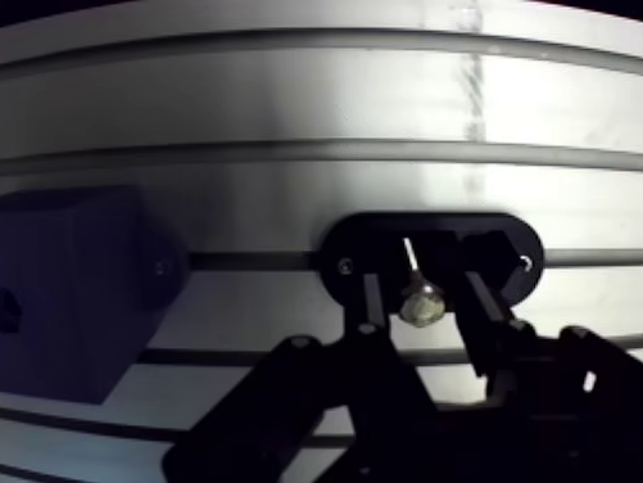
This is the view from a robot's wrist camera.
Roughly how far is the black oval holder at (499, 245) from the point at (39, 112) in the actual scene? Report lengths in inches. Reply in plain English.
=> Roughly 9.0 inches.
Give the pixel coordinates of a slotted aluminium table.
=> (641, 141)
